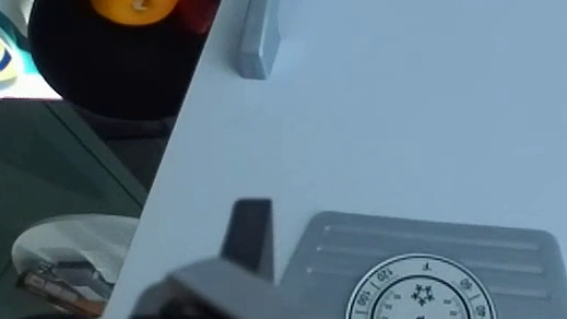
Estimate the distance between the camera and point (480,78). Give it in cm.
Answer:
about 37 cm
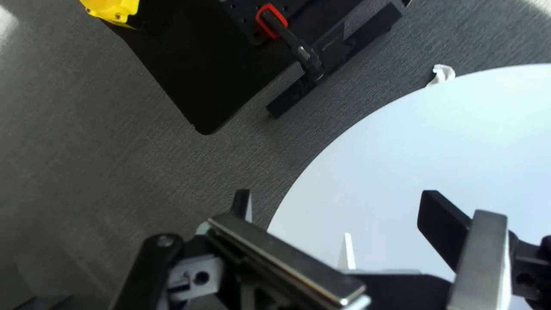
Estimate the distance between the camera and point (373,143). Give it in cm.
Answer:
about 58 cm
